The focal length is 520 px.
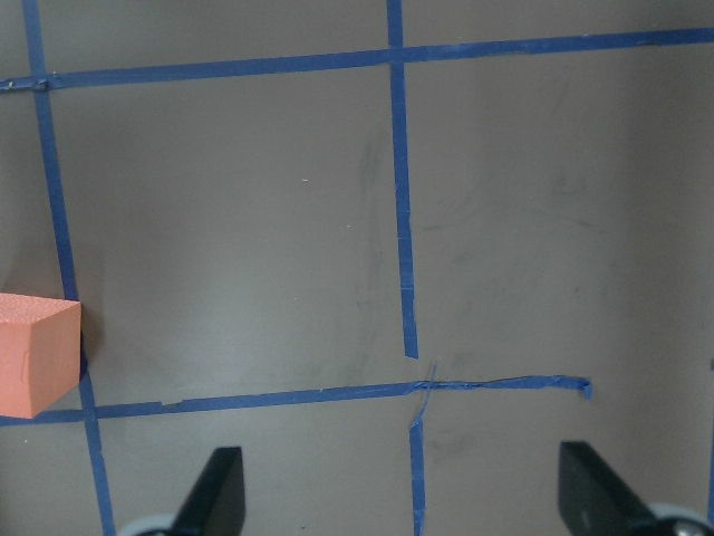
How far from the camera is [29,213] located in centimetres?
36.4

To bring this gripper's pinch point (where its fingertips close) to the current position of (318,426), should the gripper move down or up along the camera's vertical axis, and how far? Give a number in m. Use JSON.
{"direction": "down", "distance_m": 0.061}

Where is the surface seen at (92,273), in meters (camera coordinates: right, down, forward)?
(-0.192, 0.002, 0.372)

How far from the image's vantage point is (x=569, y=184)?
0.367 m

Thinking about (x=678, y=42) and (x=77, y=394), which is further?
(x=77, y=394)

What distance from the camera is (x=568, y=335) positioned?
38.6 cm

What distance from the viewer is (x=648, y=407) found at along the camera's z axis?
397 millimetres

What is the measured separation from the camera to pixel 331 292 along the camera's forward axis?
14.85 inches

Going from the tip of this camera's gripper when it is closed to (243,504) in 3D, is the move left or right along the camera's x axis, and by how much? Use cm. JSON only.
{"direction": "left", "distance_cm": 4.5}

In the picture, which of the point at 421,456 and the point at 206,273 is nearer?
the point at 206,273

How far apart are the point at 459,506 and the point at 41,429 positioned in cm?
32.7

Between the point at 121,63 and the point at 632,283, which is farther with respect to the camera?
the point at 632,283

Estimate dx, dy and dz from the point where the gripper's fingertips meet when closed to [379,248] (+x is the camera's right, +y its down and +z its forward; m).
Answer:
(0.003, -0.073, 0.212)

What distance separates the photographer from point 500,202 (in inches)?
14.50

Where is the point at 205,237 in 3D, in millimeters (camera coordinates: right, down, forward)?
(-108, -23, 369)

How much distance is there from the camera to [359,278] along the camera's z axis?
376 millimetres

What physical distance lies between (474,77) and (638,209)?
15.1cm

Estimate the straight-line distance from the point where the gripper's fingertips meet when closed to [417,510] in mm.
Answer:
283

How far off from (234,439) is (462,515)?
189mm

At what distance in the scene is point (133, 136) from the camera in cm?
35.6

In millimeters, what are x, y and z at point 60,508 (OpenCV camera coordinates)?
(-232, 186, 402)

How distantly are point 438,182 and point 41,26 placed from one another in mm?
287

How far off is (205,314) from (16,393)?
12.6 centimetres

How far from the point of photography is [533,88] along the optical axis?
13.98 inches

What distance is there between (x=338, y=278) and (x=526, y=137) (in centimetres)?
16.4
